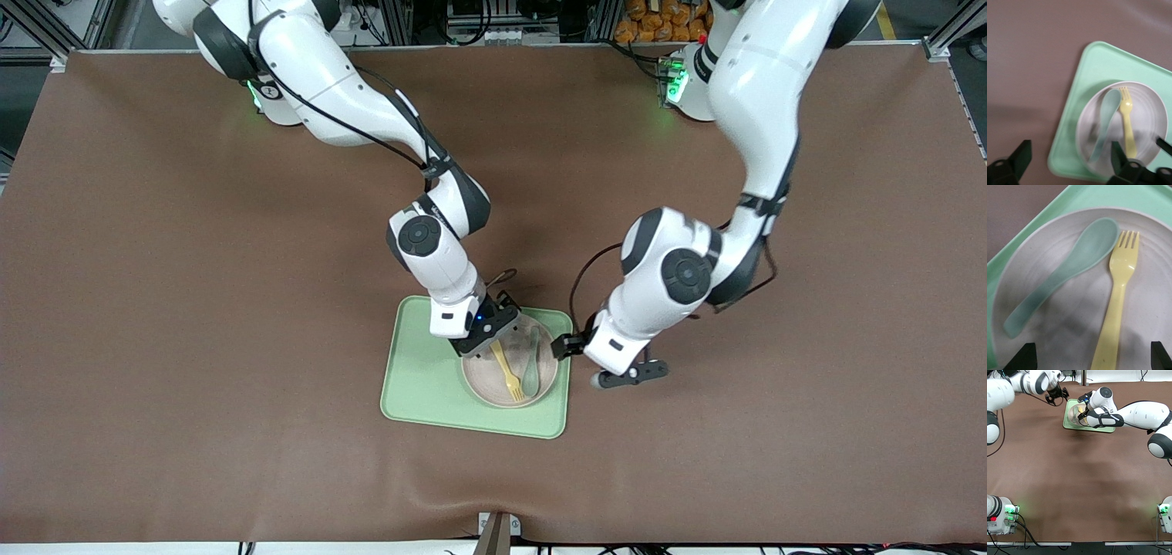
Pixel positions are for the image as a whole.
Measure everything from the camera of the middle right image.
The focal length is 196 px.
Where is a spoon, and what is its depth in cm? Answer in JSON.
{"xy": [1063, 273], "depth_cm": 19.4}
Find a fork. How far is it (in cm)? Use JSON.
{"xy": [1116, 303], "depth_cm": 18.3}
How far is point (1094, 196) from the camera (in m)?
0.228
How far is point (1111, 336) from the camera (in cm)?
17.4
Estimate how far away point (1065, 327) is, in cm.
18.9
